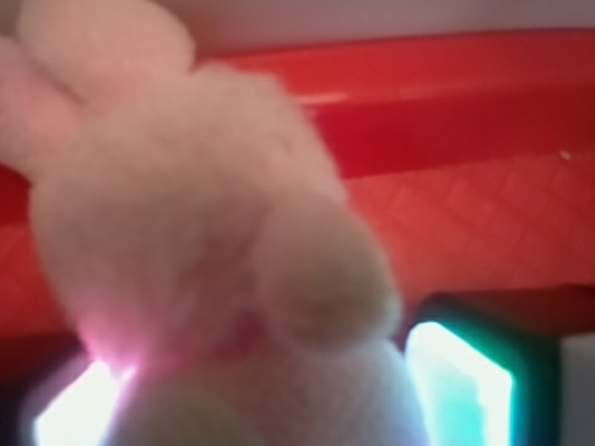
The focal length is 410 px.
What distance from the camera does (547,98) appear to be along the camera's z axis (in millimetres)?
68

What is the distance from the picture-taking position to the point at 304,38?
0.061 m

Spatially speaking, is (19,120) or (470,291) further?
(470,291)

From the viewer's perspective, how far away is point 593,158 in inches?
3.20

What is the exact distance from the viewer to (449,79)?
0.063 meters

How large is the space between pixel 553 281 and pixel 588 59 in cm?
4.0

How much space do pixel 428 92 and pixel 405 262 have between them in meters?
0.030

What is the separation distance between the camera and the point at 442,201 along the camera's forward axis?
0.076 meters

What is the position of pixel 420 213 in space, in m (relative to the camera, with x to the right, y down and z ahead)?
(0.022, -0.002, 0.075)

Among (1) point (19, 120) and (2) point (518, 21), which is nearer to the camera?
(1) point (19, 120)

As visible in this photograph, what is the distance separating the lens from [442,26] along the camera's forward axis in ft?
0.210

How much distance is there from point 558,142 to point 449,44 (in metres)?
0.032

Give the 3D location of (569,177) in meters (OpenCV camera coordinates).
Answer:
(0.054, -0.009, 0.080)

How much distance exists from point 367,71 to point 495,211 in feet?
0.122

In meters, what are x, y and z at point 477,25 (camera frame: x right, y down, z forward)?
(0.030, -0.032, 0.065)

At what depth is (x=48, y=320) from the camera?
0.064 meters

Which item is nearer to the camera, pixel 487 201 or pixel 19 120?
pixel 19 120

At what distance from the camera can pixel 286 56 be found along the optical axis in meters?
0.060

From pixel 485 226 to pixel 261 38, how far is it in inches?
2.05

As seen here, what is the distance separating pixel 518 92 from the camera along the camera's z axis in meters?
0.065
